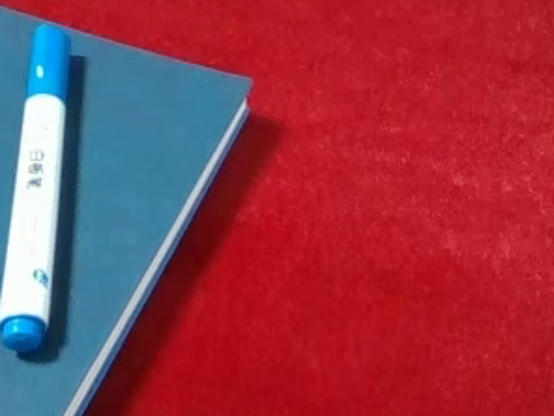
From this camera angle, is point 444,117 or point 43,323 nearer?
point 43,323

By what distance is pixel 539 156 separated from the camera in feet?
1.533

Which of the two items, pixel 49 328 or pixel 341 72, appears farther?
pixel 341 72

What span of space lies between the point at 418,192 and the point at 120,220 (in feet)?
0.394

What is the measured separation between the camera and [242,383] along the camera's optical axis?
0.398 m

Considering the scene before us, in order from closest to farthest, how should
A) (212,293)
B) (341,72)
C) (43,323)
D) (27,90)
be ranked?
(43,323) → (212,293) → (27,90) → (341,72)

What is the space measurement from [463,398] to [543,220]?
86mm

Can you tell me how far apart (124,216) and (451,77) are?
0.163m

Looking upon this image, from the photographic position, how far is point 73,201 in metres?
0.420

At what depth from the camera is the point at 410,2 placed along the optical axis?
20.46 inches

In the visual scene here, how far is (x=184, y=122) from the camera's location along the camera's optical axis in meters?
0.445

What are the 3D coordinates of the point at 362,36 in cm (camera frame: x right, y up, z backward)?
(3.8, 7.6, -50.5)

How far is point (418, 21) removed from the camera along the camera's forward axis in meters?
0.512

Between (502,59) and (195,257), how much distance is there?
169 mm

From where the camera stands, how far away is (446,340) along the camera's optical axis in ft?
1.356

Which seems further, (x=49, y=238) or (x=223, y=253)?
(x=223, y=253)

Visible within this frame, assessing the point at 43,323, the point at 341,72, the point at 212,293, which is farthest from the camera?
the point at 341,72

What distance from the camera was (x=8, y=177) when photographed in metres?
0.427

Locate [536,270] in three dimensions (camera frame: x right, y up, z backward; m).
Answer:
(0.096, -0.023, -0.433)

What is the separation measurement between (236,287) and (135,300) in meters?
0.042

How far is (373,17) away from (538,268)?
0.144 meters

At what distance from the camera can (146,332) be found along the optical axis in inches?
16.07

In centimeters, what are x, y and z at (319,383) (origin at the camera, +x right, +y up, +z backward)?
(1.4, -6.1, -40.0)
